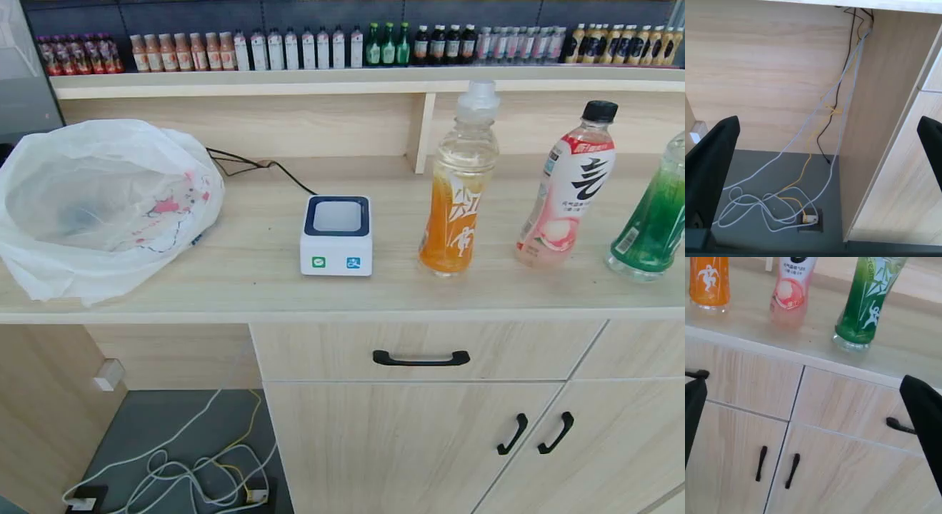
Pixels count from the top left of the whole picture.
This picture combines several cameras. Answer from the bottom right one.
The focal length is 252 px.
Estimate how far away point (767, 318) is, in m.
0.470
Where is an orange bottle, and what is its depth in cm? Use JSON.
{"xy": [709, 279], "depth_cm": 39.5}
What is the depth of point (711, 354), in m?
0.421
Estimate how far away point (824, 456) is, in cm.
57.2
